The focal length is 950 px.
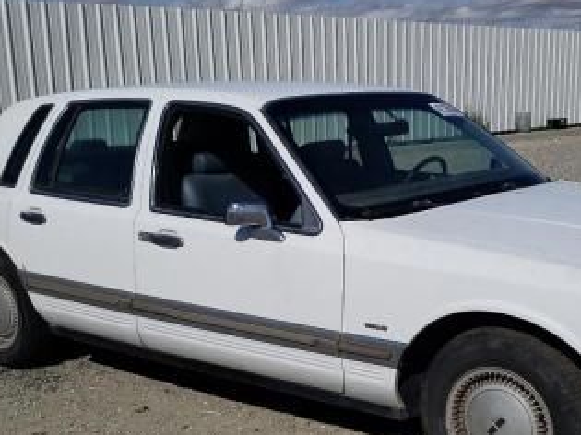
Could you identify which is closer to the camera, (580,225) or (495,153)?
(580,225)

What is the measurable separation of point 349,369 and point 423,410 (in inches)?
13.9

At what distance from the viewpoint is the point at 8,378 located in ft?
18.0

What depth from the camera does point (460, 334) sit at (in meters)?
3.65

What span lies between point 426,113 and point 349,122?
1.73ft

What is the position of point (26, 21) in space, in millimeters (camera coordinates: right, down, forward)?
(-3529, -2626, 13571)

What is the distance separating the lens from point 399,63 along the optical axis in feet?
63.5

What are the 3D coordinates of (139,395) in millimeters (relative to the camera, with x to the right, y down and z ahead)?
(-802, 950, 5119)

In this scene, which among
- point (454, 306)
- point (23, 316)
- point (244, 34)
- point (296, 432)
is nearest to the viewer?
point (454, 306)

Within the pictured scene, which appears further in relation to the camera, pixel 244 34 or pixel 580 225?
pixel 244 34

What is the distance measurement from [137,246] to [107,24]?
10.4 metres

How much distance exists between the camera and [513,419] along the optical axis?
137 inches

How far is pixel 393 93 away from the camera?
16.5ft

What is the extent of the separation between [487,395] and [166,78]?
487 inches

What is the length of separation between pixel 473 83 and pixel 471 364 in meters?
18.1

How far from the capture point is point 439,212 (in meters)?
4.04

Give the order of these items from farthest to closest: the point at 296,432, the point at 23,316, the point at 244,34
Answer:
the point at 244,34
the point at 23,316
the point at 296,432

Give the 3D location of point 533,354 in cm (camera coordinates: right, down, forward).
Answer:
(88, 50, 337)

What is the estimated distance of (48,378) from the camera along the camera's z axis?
5444 millimetres

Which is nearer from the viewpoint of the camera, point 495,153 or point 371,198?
point 371,198

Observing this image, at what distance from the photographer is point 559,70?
23.4 metres

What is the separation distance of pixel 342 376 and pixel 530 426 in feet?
2.79

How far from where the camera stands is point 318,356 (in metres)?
3.98
